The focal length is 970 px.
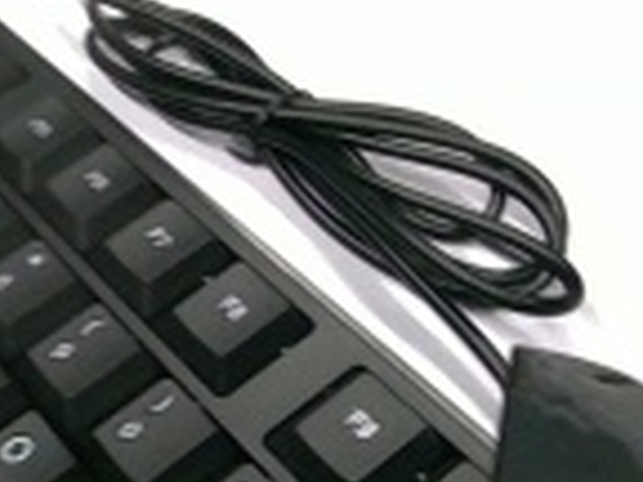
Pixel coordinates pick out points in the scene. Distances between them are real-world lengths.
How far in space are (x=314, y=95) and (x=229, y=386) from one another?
3.45 inches

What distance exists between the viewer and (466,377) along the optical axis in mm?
168

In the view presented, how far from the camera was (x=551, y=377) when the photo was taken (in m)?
0.093

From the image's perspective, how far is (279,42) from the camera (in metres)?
0.228

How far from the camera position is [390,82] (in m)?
0.217

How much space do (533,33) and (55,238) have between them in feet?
0.381

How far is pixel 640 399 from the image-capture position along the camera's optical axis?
0.088m

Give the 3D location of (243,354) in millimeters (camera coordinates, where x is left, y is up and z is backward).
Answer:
(12, -17, -148)

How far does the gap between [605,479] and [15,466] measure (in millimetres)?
86

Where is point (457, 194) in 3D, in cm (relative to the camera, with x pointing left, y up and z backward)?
(-2.4, 0.8, -19.4)

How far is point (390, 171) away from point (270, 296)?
2.14 inches

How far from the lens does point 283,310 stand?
151mm

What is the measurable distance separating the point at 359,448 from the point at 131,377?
0.036 meters

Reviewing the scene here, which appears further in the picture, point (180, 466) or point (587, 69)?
point (587, 69)

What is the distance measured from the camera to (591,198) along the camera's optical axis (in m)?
0.194

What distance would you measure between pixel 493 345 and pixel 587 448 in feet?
0.265

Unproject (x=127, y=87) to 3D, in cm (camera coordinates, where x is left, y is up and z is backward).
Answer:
(4.4, 3.5, -21.8)

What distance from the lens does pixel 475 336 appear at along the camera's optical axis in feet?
0.544

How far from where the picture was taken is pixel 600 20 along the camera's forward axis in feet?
0.748

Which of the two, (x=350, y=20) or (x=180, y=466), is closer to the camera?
(x=180, y=466)
